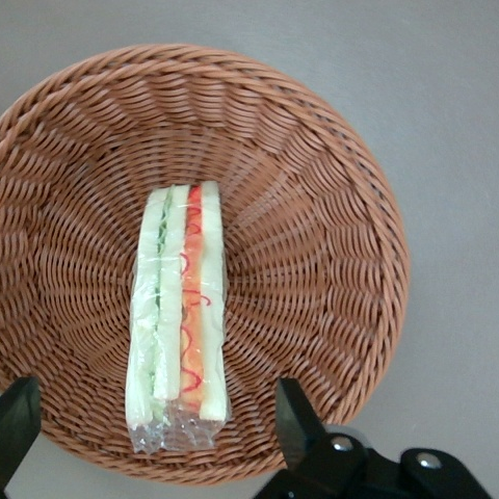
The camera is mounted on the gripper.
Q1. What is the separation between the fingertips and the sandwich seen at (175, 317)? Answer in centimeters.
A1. 5.1 cm

